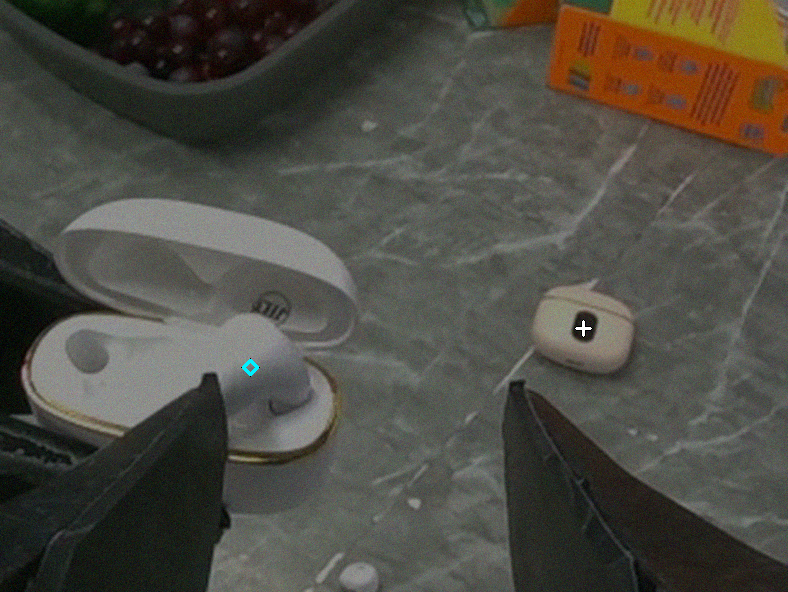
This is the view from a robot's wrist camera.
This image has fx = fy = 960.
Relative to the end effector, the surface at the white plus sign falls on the right.
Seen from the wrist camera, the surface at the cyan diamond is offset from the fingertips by 1.8cm to the left.
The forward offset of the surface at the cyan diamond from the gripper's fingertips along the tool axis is 0.9cm.
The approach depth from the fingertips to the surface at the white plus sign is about 22.9cm.
